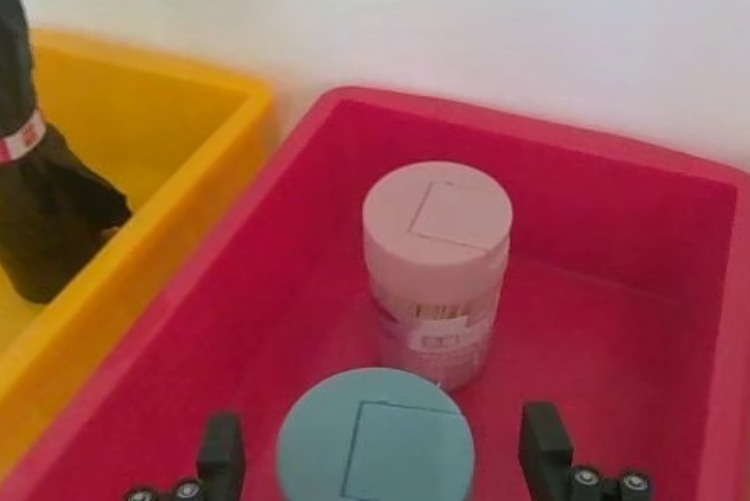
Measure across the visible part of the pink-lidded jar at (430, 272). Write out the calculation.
Actual span ≈ 4.6 cm
Endpoints: (367, 265), (502, 281)
Span in the image = √((502 - 367)² + (281 - 265)²) = 136 px
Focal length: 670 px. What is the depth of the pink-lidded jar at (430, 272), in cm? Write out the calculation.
Distance = focal length × actual span / span in the image = 670 × 4.6 / 136 = 22.7 cm
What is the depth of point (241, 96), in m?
0.297
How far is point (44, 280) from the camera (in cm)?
29.2
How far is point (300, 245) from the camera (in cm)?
28.6
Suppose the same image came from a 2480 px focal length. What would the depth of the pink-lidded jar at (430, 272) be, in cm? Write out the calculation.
Distance = focal length × actual span / span in the image = 2480 × 4.6 / 136 = 83.9 cm
